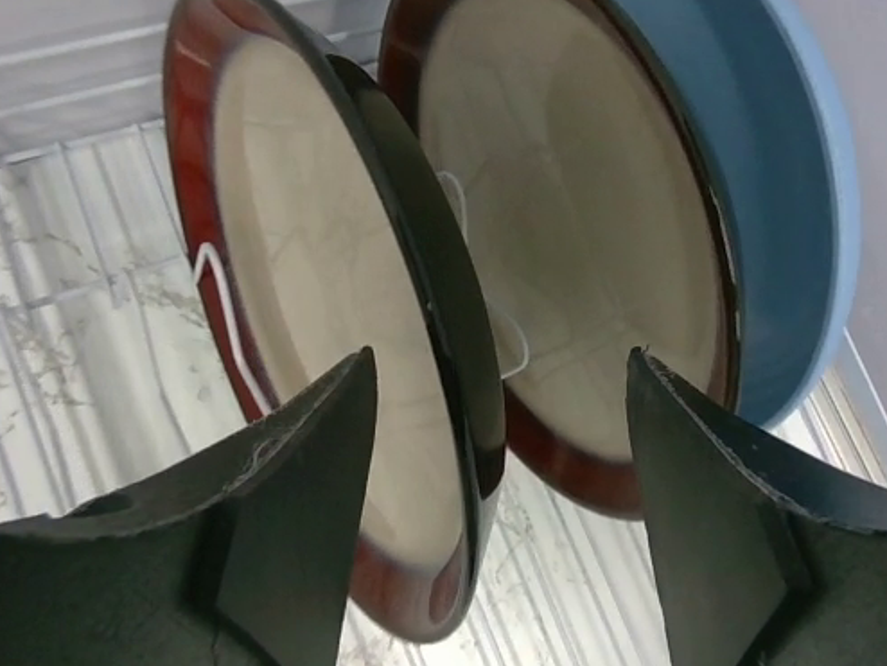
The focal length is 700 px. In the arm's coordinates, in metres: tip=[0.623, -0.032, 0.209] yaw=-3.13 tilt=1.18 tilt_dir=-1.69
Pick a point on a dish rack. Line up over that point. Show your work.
Dish rack: pixel (45, 74)
Spot straight below the gripper: (499, 370)
Offset right in the picture ≈ -0.139 m
Offset up in the picture ≈ 0.124 m
Picture right, in the arm's axes = (cos(yaw), sin(yaw)) = (cos(-3.13), sin(-3.13)) = (-1.000, -0.012)
Picture up, in the arm's axes = (-sin(yaw), cos(yaw)) = (0.012, -1.000)
Move = offset right * picture right + offset up * picture up = -0.139 * (-1.000, -0.012) + 0.124 * (0.012, -1.000) = (0.140, -0.122) m
Goal = tip + move = (0.623, -0.032) + (0.140, -0.122) = (0.763, -0.154) m
Length of the move = sqrt(0.140^2 + (-0.122)^2) = 0.186 m
Lined up before the move (within 0.02 m)? 0.186 >= 0.02, so no
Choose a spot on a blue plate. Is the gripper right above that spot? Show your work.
Blue plate: pixel (790, 164)
Spot straight below the gripper: (499, 370)
Offset right in the picture ≈ 0.083 m
Offset up in the picture ≈ 0.058 m
Picture right, in the arm's axes = (cos(yaw), sin(yaw)) = (cos(-3.13), sin(-3.13)) = (-1.000, -0.012)
Picture up, in the arm's axes = (-sin(yaw), cos(yaw)) = (0.012, -1.000)
Move = offset right * picture right + offset up * picture up = 0.083 * (-1.000, -0.012) + 0.058 * (0.012, -1.000) = (-0.082, -0.059) m
Goal = tip + move = (0.623, -0.032) + (-0.082, -0.059) = (0.541, -0.091) m
Length of the move = sqrt((-0.082)^2 + (-0.059)^2) = 0.101 m
Lined up (within 0.02 m)? 0.101 >= 0.02, so no
